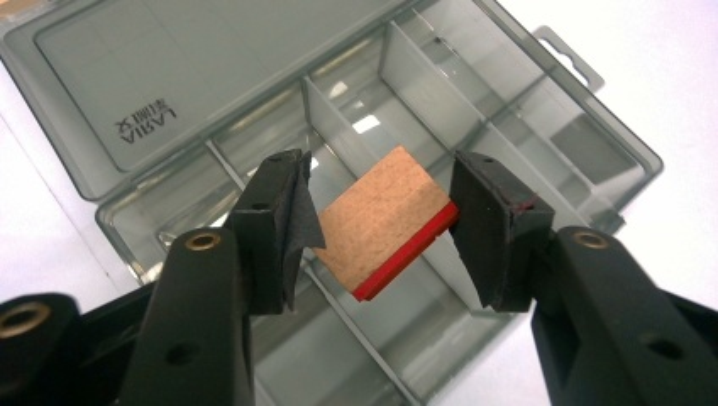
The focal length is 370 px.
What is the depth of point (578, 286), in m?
0.06
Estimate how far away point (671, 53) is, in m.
0.23
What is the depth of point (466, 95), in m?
0.21
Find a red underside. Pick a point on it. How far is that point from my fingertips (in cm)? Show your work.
Where the fingertips would meet: pixel (375, 187), depth ~ 10.8 cm
Red underside: pixel (407, 256), depth ~ 8.6 cm
Forward = object depth - fingertip depth = 8.6 - 10.8 = -2.2 cm
Right of the fingertips ~ 0.6 cm
Down from the fingertips ~ 1.7 cm
Total distance = sqrt(forward**2 + right**2 + down**2) = sqrt((-2.2)**2 + 0.6**2 + 1.7**2) = 2.8 cm
